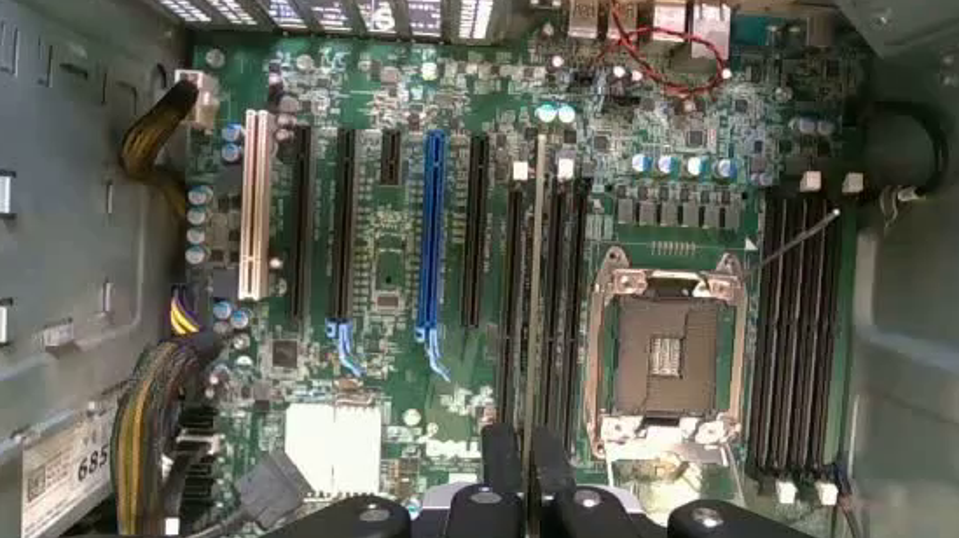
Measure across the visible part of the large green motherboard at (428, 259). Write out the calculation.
Real size ≈ 26.4 cm
Endpoints: (186, 254), (748, 267)
Size in pixels = √((748 − 186)² + (267 − 254)²) = 562 px
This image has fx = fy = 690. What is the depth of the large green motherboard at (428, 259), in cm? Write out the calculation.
Depth = focal length × real size ÷ size in pixels = 690 × 26.4 ÷ 562 = 32.4 cm
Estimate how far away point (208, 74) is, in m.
0.317
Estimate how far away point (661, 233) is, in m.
0.328
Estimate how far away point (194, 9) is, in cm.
28.4
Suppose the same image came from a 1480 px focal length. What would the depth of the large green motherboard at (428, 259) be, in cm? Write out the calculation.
Depth = focal length × real size ÷ size in pixels = 1480 × 26.4 ÷ 562 = 69.5 cm
